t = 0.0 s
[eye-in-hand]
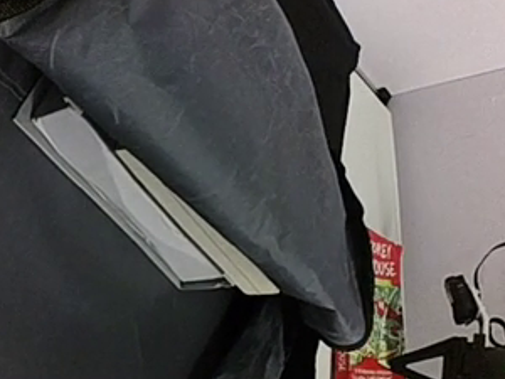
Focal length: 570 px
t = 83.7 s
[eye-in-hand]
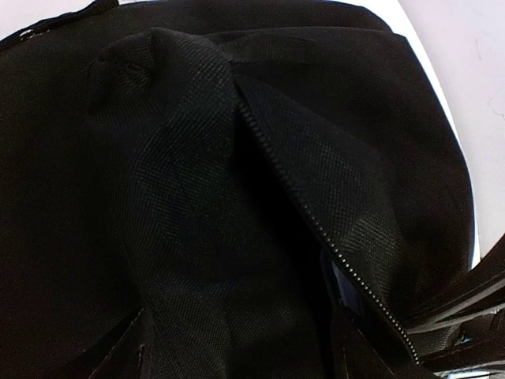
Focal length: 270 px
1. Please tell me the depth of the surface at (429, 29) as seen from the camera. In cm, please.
42.2 cm
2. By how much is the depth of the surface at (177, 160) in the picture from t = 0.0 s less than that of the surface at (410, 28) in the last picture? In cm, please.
21.0 cm
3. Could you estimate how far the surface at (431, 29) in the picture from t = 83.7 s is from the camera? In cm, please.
41.8 cm
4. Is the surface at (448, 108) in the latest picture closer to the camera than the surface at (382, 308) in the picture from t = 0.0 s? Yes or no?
yes
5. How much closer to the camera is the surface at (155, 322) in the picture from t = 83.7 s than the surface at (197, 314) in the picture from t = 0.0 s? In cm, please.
27.0 cm
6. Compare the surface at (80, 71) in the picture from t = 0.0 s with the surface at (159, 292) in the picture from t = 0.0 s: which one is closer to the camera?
the surface at (80, 71) in the picture from t = 0.0 s
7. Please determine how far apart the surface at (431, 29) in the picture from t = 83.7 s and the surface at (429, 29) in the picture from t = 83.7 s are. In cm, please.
0.6 cm
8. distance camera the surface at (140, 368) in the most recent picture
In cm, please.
7.5 cm
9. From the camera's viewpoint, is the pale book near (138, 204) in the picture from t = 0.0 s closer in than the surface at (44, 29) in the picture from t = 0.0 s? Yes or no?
no
